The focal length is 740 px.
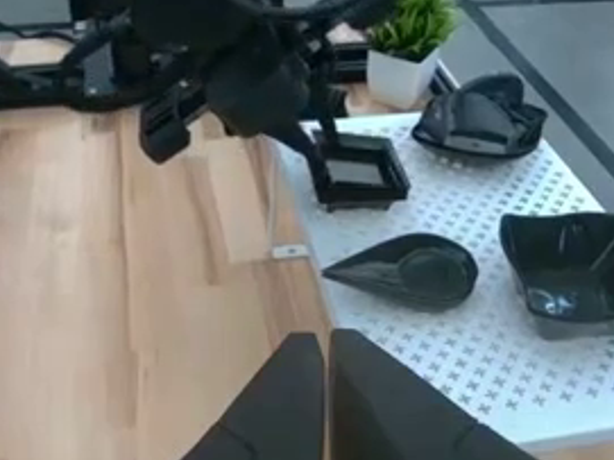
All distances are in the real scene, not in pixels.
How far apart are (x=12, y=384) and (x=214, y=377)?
157 millimetres

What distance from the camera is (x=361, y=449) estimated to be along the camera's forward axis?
0.272ft

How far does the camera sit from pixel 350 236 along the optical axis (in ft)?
1.635

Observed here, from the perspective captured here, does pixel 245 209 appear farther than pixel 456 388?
Yes

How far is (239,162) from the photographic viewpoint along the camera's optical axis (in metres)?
0.792

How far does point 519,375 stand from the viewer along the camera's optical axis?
1.379 ft

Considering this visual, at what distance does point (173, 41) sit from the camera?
14.18 inches

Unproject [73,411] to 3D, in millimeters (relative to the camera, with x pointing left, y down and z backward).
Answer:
(177, 137, -542)

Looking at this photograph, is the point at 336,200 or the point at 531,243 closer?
the point at 531,243

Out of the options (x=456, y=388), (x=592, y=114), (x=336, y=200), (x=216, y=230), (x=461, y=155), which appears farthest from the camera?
(x=592, y=114)

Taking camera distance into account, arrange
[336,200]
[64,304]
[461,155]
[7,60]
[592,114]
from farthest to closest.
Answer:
[592,114], [7,60], [64,304], [461,155], [336,200]

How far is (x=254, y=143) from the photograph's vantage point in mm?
821

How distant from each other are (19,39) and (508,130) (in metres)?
0.702

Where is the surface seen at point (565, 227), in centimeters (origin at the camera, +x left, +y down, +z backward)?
(-15.8, -0.1, -46.1)

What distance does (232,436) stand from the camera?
0.228ft

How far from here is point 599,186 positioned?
230.8 centimetres

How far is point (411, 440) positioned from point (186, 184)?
2.310 ft

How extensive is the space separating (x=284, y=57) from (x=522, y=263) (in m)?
0.187

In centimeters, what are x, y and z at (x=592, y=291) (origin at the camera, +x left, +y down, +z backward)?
(-16.5, 3.6, -43.8)

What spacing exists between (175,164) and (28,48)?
324mm

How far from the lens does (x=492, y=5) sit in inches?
129.22

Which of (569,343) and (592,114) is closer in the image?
(569,343)

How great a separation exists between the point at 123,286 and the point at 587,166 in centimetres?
205.6
